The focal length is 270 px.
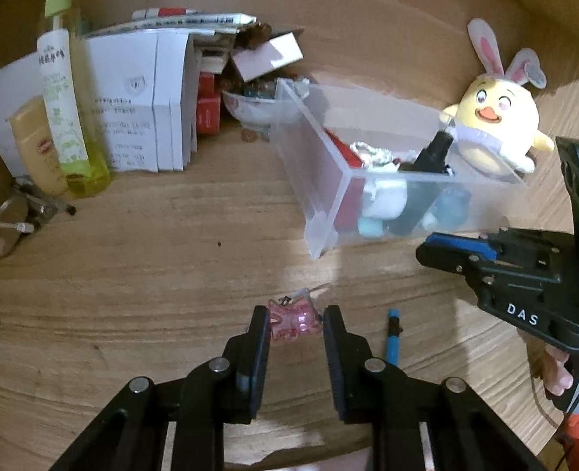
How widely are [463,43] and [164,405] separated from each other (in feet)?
1.85

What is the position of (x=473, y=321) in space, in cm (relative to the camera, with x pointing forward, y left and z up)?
(17.7, -15.4, -7.0)

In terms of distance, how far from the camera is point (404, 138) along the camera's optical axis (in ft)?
1.07

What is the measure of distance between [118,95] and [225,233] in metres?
0.15

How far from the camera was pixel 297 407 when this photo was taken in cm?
12.6

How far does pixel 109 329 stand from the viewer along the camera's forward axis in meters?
0.13

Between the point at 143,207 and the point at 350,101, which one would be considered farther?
the point at 350,101

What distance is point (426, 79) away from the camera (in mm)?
358

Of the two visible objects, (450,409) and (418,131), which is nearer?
(450,409)

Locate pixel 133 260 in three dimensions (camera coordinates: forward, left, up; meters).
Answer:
(0.170, 0.113, -0.017)

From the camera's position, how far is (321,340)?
0.15m

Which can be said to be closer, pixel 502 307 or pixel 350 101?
pixel 502 307

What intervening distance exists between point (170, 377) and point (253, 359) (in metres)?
0.08

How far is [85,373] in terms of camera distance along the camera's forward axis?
4.36 inches

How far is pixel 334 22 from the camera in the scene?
27.6 cm

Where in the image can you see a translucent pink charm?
(293,323)

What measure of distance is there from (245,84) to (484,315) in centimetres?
33.2

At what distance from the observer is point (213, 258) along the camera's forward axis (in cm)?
18.3
